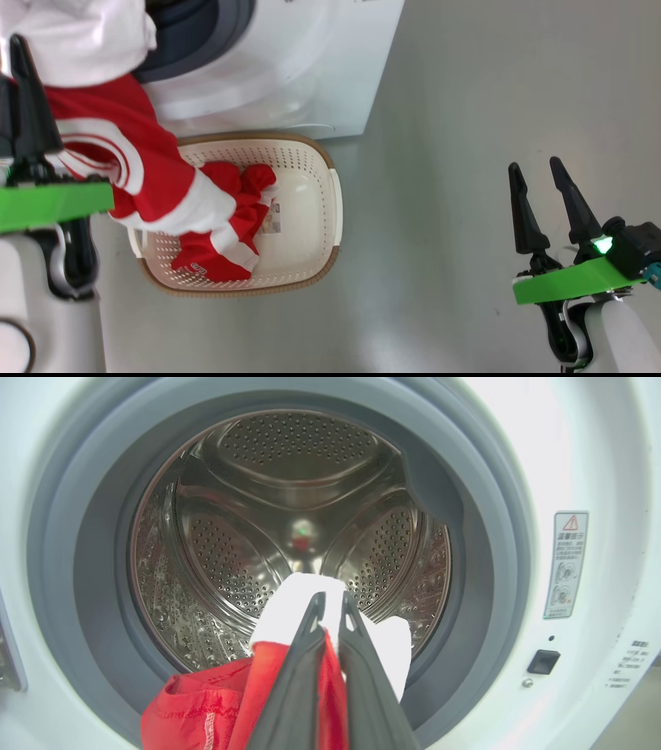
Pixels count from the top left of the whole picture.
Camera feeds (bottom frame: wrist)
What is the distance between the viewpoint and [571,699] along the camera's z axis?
18.0 cm

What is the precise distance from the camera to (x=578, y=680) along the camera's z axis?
0.178 metres

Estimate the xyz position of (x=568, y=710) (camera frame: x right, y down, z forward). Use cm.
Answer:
(18.2, 10.4, 18.1)

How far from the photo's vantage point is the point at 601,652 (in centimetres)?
17.2

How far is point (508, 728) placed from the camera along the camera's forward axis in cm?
19.4

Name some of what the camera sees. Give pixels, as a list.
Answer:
- grey rubber ring [479,532]
- drum [290,506]

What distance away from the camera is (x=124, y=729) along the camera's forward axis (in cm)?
18.6

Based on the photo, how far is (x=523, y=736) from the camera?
19.1 centimetres

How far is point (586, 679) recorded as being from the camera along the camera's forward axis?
0.176m

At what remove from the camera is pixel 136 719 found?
189 mm
